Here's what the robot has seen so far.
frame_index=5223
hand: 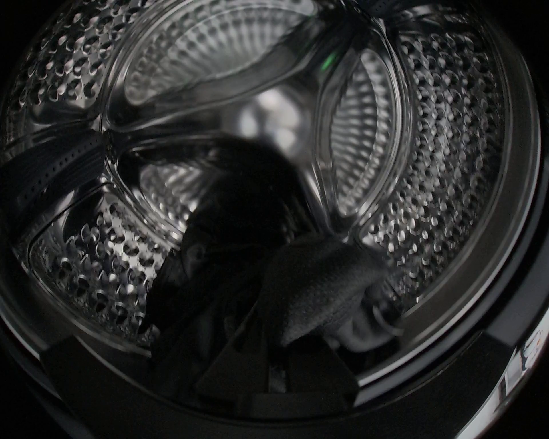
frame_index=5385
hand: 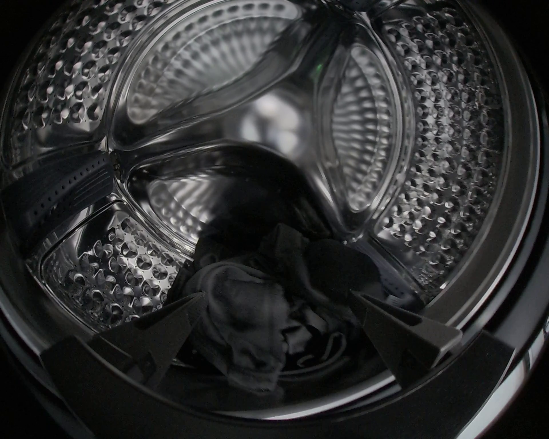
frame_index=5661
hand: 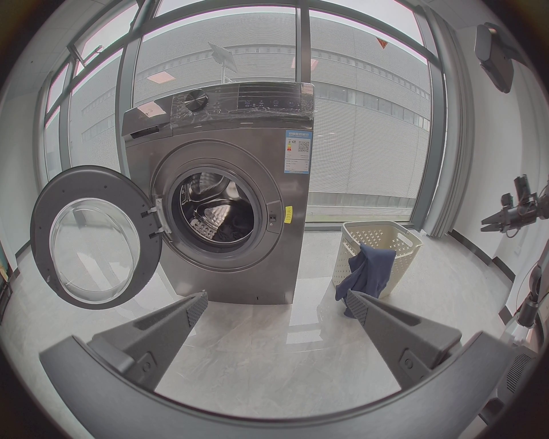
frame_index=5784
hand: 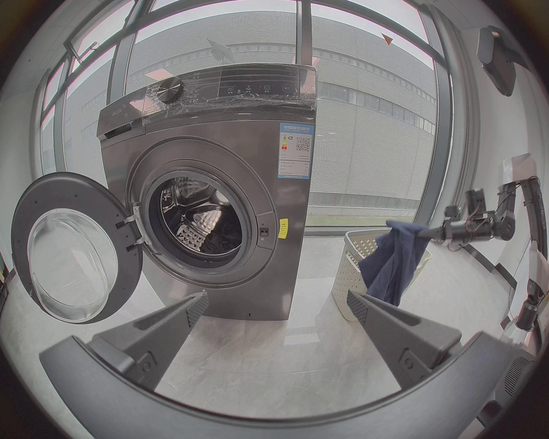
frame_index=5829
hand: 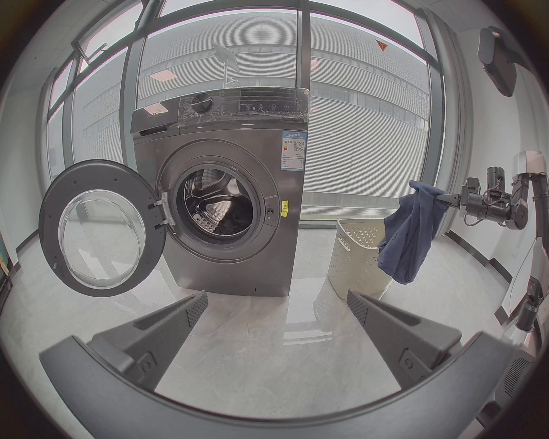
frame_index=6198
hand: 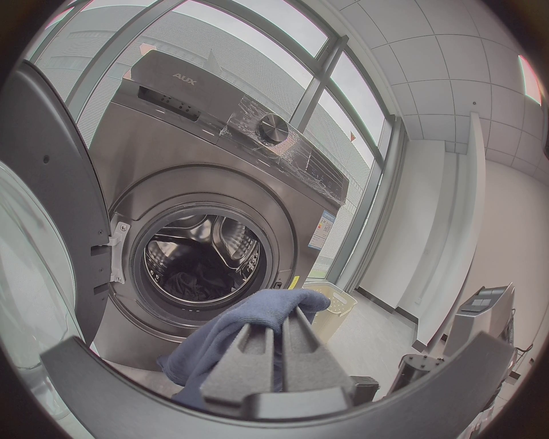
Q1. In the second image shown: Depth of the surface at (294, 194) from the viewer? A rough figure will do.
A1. 21 cm

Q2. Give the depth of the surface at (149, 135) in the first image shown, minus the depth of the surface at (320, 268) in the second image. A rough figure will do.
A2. 3 cm

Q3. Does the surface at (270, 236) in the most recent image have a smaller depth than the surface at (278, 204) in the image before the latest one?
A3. Yes

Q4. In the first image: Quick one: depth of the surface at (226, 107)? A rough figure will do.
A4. 14 cm

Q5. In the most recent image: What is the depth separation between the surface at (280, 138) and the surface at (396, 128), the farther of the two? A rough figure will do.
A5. 145 cm

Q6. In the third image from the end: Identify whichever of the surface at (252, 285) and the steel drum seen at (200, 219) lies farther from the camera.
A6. The steel drum seen at (200, 219)

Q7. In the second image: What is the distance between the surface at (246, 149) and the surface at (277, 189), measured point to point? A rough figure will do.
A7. 7 cm

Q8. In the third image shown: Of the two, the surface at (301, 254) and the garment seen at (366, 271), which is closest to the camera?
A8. The garment seen at (366, 271)

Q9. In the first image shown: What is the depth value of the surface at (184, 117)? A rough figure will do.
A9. 14 cm

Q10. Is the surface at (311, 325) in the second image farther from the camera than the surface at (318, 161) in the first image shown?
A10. No

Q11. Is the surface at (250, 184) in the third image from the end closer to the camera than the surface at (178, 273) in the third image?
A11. Yes

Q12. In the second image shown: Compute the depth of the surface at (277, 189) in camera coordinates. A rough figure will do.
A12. 20 cm

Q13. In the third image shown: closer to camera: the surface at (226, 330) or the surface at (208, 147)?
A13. The surface at (208, 147)

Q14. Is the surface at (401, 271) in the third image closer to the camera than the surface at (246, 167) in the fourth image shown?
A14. No

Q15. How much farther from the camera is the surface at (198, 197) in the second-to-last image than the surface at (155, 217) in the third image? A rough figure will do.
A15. 36 cm

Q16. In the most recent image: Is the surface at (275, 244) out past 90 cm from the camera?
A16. No

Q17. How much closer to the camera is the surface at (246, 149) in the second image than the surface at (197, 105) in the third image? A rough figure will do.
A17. 12 cm

